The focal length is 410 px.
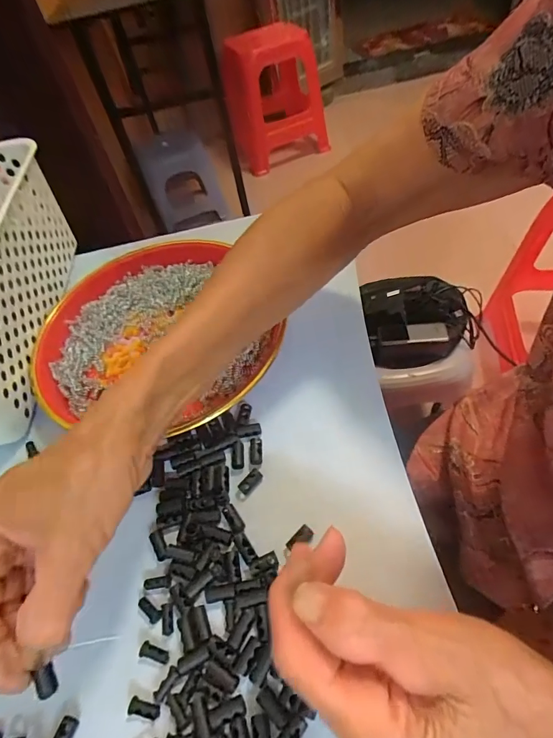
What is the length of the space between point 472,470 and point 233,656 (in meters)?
0.28

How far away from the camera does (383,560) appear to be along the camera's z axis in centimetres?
24.1

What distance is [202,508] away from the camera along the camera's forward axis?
0.28 m

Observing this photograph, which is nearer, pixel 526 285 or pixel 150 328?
pixel 150 328

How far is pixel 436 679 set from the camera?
142 mm

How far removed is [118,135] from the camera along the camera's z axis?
162.2cm

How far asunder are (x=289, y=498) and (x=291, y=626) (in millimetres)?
115

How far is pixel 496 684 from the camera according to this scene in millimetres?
142

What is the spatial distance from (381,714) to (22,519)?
0.16m

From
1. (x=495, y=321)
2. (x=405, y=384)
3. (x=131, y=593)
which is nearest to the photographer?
(x=131, y=593)

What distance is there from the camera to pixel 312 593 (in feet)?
0.55

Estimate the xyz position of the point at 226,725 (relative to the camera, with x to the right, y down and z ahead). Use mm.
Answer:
(-25, 180, 206)

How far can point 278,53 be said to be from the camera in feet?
5.72

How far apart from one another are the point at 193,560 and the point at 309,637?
11.4 cm

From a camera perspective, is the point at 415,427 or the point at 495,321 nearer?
the point at 415,427

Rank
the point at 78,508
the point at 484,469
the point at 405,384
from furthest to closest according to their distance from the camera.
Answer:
the point at 405,384, the point at 484,469, the point at 78,508

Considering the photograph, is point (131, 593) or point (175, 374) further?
point (131, 593)

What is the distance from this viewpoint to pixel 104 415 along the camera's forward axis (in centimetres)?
20.4

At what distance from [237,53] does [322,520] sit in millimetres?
1972

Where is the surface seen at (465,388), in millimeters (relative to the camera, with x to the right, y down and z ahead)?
(379, 39, 820)

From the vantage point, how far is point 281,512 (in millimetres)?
273

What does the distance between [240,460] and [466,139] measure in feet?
0.78

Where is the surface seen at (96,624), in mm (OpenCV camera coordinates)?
(-110, 156, 250)
